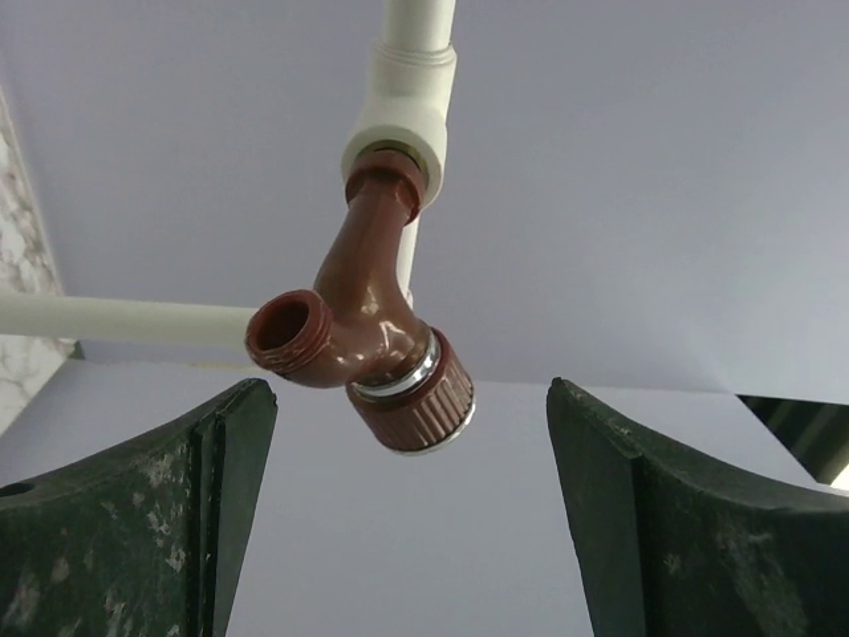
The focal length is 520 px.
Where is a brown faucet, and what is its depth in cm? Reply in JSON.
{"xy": [349, 332], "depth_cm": 12.6}
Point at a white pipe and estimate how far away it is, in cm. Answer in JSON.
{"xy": [28, 315], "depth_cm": 29.4}
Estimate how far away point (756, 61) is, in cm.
52.8
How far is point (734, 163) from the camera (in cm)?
58.7
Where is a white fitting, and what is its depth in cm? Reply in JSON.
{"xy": [414, 59], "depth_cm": 17.3}
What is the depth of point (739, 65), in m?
0.529
